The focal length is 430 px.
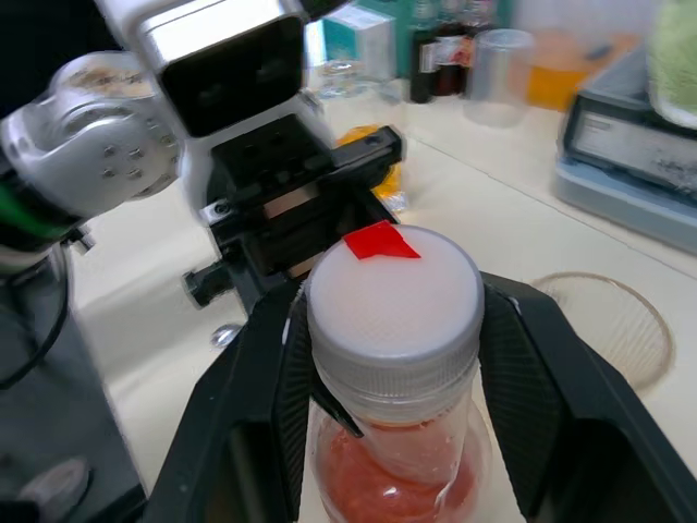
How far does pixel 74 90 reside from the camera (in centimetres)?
18.2

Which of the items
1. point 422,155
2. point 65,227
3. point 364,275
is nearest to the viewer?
point 364,275

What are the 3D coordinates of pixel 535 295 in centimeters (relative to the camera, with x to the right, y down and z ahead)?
(3.4, 0.7, 7.8)

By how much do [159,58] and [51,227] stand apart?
0.144 meters

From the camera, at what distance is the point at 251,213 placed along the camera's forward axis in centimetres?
14.1

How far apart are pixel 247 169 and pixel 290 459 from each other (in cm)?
10.2

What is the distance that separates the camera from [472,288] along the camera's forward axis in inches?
3.29

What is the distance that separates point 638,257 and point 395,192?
211 mm

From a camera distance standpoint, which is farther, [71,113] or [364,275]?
[71,113]

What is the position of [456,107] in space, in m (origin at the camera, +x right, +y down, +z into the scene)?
(0.142, -0.196, 0.558)

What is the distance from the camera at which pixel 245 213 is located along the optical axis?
5.53 inches

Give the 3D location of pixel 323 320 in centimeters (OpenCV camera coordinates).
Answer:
(-0.5, 1.2, 8.3)

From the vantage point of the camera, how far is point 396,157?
160 millimetres

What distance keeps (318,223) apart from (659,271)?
0.319m

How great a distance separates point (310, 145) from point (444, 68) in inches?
18.28

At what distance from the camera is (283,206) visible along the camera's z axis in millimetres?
147

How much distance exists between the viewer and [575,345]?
6.5 cm

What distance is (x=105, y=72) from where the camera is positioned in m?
0.191

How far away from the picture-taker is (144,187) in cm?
21.1

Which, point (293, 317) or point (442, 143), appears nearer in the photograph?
point (293, 317)

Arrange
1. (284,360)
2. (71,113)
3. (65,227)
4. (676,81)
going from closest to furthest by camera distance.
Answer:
(284,360)
(71,113)
(65,227)
(676,81)

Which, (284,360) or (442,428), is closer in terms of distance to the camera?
(284,360)

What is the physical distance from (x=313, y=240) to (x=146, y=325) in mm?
232
